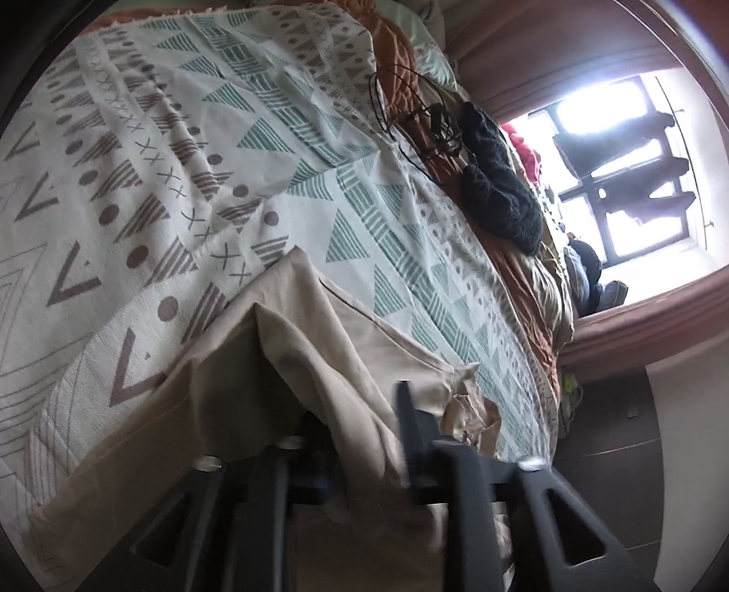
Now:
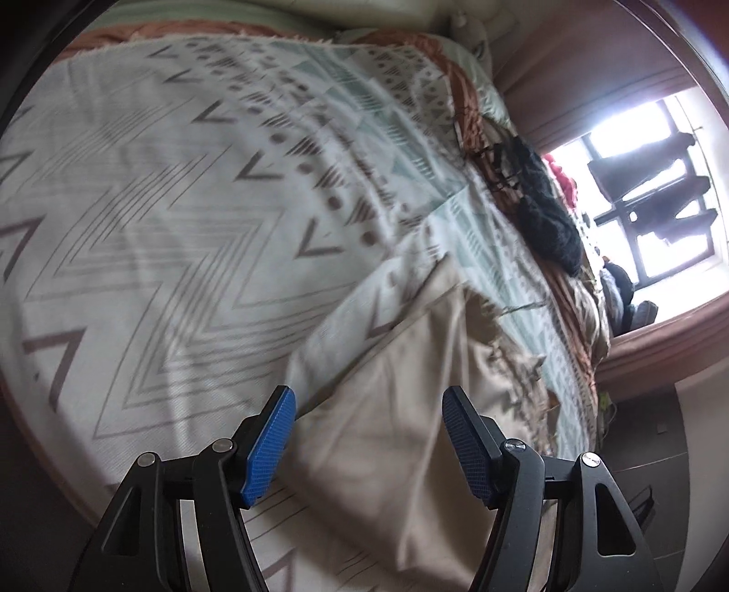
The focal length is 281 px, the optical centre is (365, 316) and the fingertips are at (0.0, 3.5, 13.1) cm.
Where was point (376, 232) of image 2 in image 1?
[152, 243]
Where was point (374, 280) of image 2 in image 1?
[125, 320]
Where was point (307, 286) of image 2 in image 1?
[52, 342]
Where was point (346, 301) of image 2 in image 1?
[76, 360]
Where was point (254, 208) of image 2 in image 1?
[21, 252]
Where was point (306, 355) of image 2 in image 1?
[42, 433]
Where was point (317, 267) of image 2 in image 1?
[66, 314]
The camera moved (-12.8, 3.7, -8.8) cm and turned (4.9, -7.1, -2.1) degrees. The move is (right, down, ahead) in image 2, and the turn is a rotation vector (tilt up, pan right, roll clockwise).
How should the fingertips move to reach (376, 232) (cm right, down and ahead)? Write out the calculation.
Match in image 1: (152, 243)
Lens distortion: too large to triangulate
Estimated depth ≈ 24.7 cm
Right of the camera ≈ 1.0 cm
Down from the camera ≈ -7.6 cm
From the fingertips = (right, down, depth) - fingertips = (1.0, -7.6, 24.7) - (0.0, 3.5, 13.1) = (1.0, -11.1, 11.6) cm
Between the fingers? no
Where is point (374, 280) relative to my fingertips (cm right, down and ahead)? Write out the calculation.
Match in image 1: (125, 320)
Lens distortion: too large to triangulate
Estimated depth ≈ 21.9 cm
Right of the camera = (x - centre x) × depth / focal length = (374 - 365) × 21.9 / 281 = 0.7 cm
Down from the camera = (y - centre y) × depth / focal length = (280 - 316) × 21.9 / 281 = -2.8 cm
From the fingertips = (right, down, depth) - fingertips = (0.7, -2.8, 21.9) - (0.0, 3.5, 13.1) = (0.7, -6.3, 8.8) cm
Between the fingers? no
